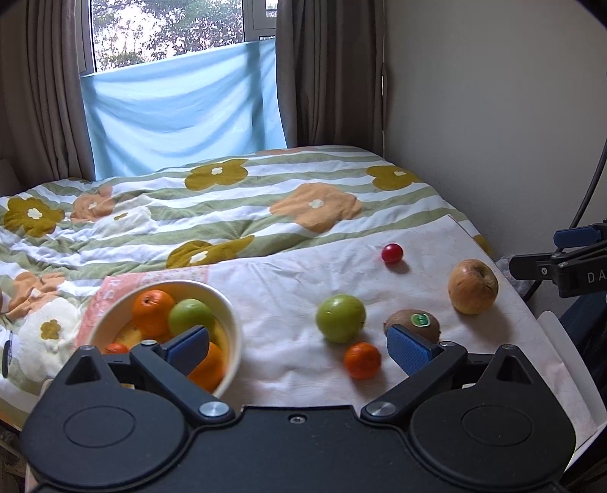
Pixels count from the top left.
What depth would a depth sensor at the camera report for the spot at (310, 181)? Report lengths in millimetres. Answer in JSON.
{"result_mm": 1024}
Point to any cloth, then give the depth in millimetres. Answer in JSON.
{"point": [288, 281], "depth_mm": 380}
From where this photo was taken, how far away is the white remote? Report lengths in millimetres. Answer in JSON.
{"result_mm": null}
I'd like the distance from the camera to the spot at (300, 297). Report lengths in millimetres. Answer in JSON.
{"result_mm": 358}
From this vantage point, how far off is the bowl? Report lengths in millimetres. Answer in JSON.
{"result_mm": 297}
